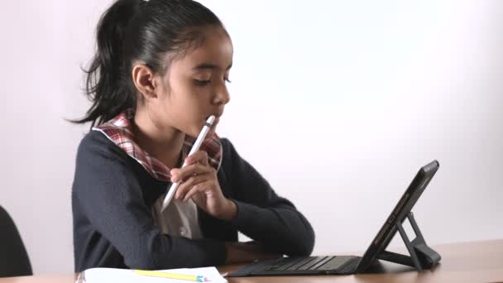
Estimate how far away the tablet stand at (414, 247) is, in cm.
212.3
